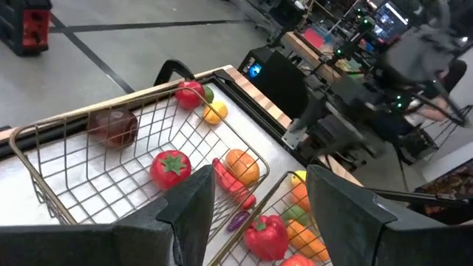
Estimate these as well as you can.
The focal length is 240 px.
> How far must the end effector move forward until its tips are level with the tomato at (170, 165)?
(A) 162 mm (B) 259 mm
(B) 259 mm
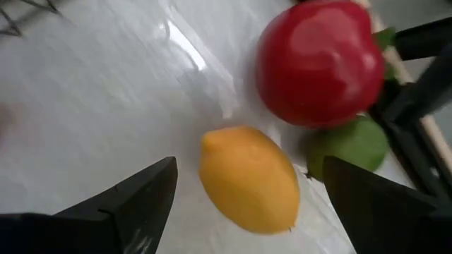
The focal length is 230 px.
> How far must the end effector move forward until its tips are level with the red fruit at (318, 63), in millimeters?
23 mm
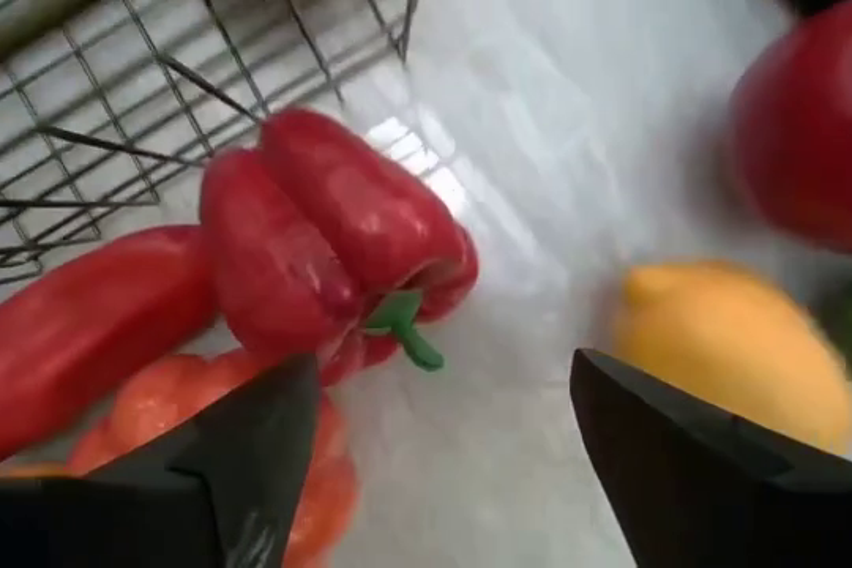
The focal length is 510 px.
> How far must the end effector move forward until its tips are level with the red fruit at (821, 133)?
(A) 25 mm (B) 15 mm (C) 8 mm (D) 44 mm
(D) 44 mm
